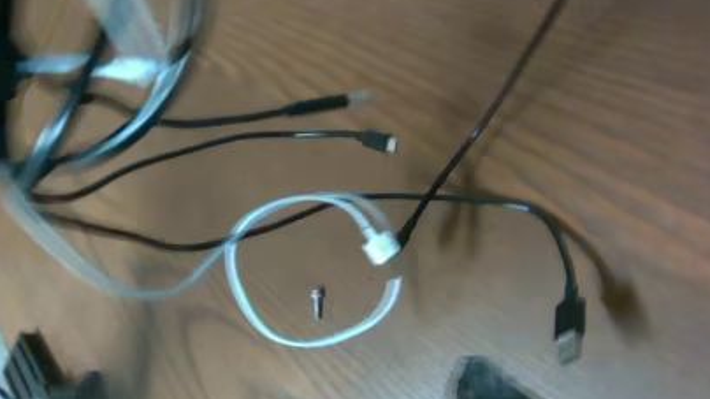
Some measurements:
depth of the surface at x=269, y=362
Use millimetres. It's roughly 437 millimetres from the lens.
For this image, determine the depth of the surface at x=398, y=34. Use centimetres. Around 44.6 centimetres.
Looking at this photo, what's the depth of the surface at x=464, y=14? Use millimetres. Maybe 415 millimetres.
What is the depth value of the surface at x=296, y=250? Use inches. About 17.7 inches.
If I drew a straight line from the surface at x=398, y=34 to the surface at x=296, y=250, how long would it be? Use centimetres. 18.3 centimetres
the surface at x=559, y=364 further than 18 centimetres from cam Yes.
